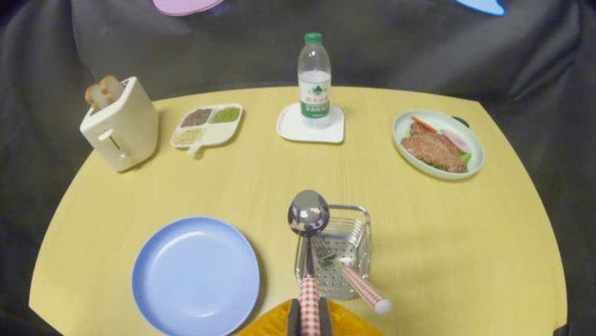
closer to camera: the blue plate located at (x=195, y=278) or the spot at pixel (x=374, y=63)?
The blue plate located at (x=195, y=278).
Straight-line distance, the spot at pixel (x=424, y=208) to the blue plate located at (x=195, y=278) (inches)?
14.9 in.
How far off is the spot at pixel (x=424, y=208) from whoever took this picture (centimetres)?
37.1 cm.
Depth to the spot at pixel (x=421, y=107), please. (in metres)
0.584 m.
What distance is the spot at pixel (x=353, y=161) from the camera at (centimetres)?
46.0 cm.
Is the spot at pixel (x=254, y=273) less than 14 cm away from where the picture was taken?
No.
